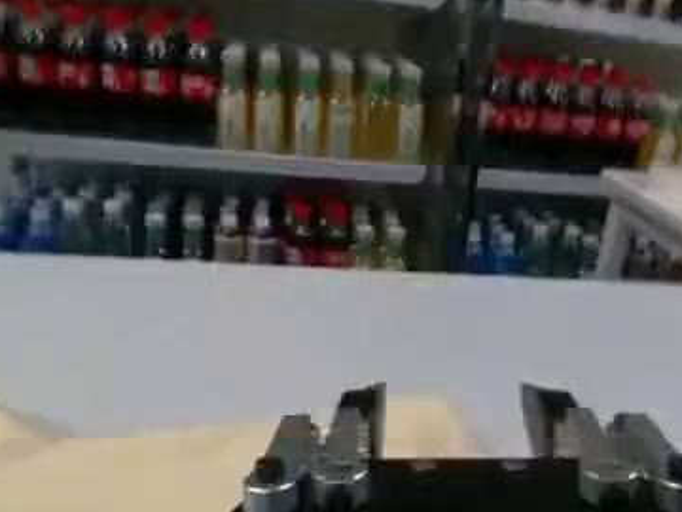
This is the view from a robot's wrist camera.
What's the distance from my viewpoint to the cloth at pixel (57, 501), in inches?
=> Approximately 11.2 inches.
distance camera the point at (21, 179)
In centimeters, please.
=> The point at (21, 179) sits about 142.6 centimeters away.
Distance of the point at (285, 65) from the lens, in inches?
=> It's roughly 50.5 inches from the lens.
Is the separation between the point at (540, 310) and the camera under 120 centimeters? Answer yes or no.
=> yes
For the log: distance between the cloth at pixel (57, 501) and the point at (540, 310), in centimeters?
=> Estimated: 39.9 centimeters.
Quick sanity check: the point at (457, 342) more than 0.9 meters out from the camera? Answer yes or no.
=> no
